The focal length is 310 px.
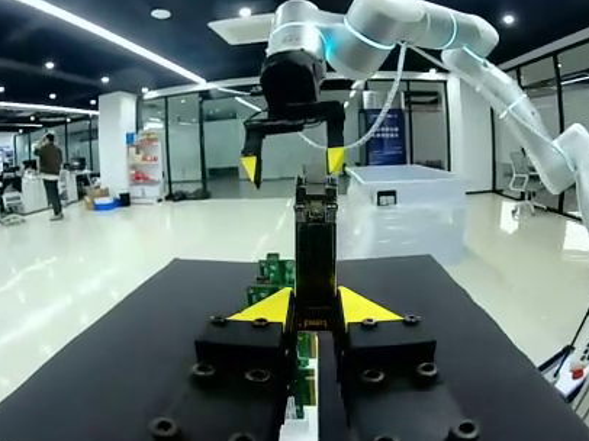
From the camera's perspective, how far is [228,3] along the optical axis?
274.5cm

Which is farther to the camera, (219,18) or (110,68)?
(110,68)

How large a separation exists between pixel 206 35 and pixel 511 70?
199.82 inches

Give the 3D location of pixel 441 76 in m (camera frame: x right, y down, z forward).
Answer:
(2.782, -2.687, 4.831)

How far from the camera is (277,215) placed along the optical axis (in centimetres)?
454.8

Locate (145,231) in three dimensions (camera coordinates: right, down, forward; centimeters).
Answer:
(-205.4, 20.6, 388.1)

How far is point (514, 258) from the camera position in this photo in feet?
7.43

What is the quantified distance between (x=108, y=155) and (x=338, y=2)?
204.19 inches

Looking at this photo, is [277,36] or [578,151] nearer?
[277,36]

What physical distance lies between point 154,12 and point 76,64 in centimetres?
259.3

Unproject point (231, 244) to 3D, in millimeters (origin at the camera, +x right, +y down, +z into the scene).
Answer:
(-695, 272, 3325)

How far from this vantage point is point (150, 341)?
431mm

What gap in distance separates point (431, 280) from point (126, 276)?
262.4cm

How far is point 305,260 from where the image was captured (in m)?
0.12

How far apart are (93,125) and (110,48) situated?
109.35 inches

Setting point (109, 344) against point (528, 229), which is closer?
point (109, 344)

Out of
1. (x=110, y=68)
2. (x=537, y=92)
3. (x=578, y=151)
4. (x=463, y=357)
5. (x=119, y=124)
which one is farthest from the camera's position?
(x=119, y=124)

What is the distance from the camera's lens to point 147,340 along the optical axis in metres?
0.43

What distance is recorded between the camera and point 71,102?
520.4 centimetres

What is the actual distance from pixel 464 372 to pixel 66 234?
4.82 m

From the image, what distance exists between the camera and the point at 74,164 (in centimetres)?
544.7

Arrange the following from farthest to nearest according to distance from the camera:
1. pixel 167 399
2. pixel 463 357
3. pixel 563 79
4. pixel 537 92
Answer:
pixel 537 92
pixel 563 79
pixel 463 357
pixel 167 399

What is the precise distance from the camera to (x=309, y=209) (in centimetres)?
11.6
